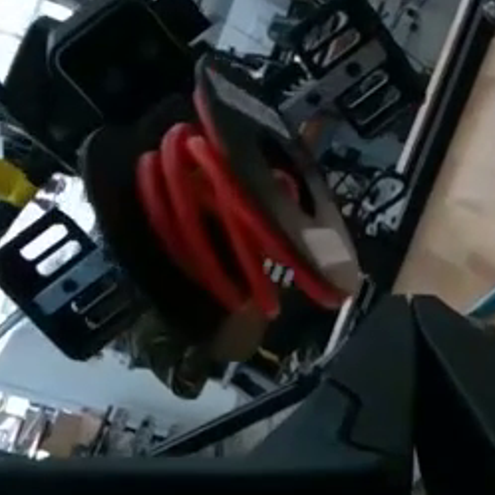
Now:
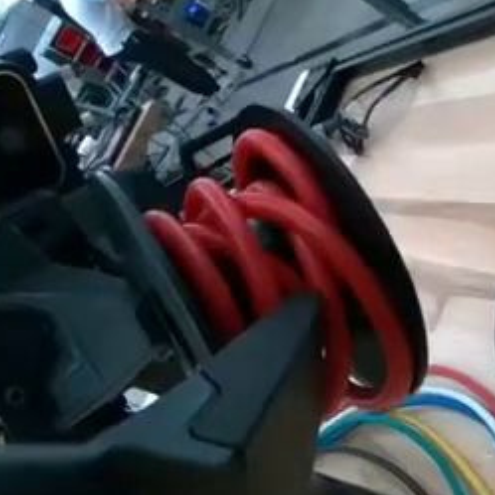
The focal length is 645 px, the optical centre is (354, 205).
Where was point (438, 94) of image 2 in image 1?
out of view
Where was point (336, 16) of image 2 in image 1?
out of view
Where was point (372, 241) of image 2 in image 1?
moved
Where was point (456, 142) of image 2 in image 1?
out of view
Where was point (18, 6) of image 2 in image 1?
out of view
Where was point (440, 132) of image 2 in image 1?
out of view
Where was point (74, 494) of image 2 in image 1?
on the gripper
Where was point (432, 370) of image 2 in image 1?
out of view
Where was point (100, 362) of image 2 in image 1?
moved
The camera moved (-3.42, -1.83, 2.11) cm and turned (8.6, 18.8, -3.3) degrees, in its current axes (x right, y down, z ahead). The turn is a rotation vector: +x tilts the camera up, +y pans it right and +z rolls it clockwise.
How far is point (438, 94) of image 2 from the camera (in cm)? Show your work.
In image 1: out of view, so can't triangulate
Estimated depth ≈ 53.1 cm
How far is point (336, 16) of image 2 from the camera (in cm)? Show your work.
In image 1: out of view, so can't triangulate
Estimated depth ≈ 359.4 cm
